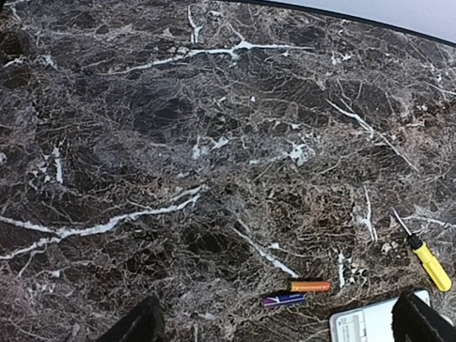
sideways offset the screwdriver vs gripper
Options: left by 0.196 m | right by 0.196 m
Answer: right by 0.196 m
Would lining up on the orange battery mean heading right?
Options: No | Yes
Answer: Yes
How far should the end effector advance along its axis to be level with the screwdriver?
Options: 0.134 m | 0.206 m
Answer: 0.206 m
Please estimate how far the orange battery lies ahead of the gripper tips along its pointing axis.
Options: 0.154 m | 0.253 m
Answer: 0.154 m
